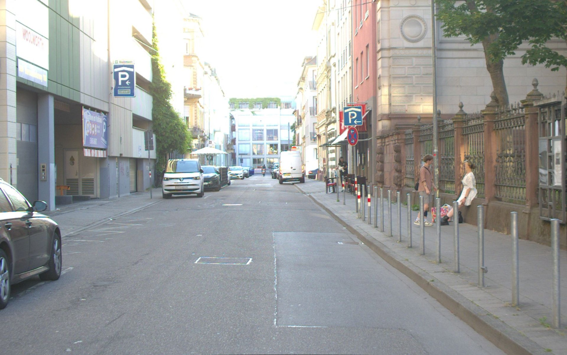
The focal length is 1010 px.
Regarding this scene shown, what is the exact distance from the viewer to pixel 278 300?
38.3 ft

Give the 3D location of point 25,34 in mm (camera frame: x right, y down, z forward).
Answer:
(-7189, -3874, 28371)

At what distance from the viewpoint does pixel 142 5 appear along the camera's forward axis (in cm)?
5572

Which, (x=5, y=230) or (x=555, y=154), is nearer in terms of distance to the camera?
(x=5, y=230)

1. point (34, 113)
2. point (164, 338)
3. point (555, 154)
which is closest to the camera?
point (164, 338)

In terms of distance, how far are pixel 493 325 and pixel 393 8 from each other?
31830mm

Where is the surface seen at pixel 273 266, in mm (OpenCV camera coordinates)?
(-128, 1436, 15854)

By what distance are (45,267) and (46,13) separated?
20751 mm

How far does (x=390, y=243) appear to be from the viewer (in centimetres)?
1958

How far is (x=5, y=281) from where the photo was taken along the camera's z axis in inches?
430

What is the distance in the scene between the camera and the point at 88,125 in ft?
153

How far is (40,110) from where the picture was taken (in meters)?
33.4

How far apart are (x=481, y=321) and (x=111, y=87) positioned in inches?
1431

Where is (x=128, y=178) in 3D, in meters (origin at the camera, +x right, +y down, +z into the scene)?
(-7.60, 0.22, 50.27)

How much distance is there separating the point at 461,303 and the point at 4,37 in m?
19.4

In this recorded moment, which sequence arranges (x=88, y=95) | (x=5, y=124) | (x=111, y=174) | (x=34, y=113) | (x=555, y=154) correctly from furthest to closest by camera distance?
1. (x=111, y=174)
2. (x=88, y=95)
3. (x=34, y=113)
4. (x=5, y=124)
5. (x=555, y=154)

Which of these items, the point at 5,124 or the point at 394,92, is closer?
the point at 5,124

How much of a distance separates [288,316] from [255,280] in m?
3.30

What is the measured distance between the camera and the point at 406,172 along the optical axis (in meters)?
35.3

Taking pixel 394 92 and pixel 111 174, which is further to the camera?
pixel 111 174

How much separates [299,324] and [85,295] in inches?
136

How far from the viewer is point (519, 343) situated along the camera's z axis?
8.44 meters

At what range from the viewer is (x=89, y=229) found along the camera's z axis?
26.8m
